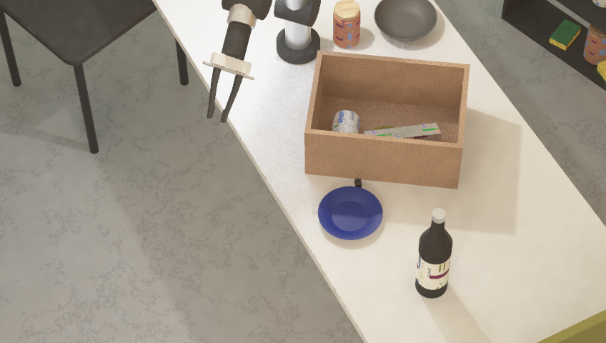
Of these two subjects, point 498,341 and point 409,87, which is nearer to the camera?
point 498,341

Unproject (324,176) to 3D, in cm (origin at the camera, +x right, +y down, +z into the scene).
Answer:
(5.2, 1.3, 391.0)

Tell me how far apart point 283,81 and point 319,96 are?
0.16 m

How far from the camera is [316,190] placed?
153.00 inches

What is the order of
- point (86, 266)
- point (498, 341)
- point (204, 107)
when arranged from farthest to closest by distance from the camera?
point (204, 107) → point (86, 266) → point (498, 341)

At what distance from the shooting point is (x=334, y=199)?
12.655 ft

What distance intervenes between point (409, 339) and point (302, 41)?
0.88 m

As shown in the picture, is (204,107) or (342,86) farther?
(204,107)

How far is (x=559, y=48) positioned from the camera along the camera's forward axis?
510.1 cm

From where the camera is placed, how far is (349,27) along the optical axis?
4076 millimetres

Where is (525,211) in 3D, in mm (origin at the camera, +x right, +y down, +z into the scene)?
(544, 97, 3845)

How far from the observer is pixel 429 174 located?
3.85m

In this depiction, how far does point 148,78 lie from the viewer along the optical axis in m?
5.06

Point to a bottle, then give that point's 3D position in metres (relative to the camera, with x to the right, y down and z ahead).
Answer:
[434, 258], at (0.297, 0.196, 3.560)

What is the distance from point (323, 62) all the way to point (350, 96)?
0.14 meters

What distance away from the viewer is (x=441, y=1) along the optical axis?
523.9 cm

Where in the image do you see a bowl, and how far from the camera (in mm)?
(405, 18), 4203 mm

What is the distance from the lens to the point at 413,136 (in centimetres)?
388.8

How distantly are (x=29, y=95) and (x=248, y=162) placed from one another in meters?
0.75
